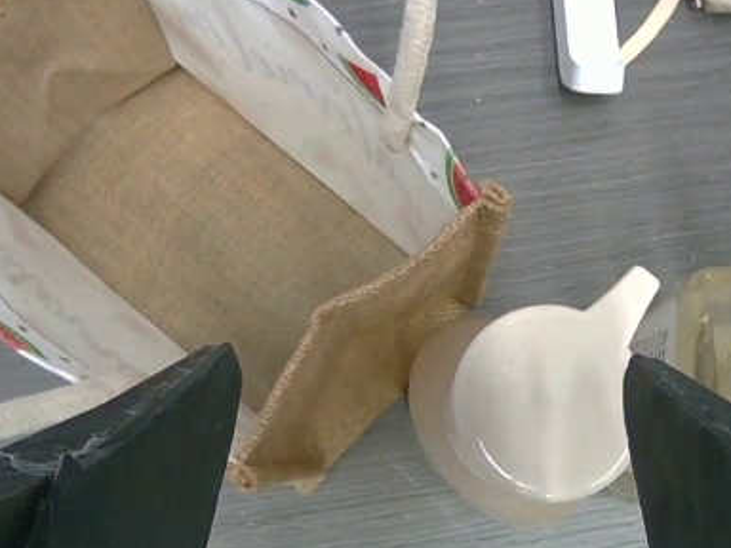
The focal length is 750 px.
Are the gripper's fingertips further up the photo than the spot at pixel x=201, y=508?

yep

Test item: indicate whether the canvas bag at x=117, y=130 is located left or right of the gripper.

left

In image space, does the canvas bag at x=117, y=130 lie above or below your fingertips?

above

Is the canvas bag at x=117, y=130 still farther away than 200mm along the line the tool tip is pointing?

yep

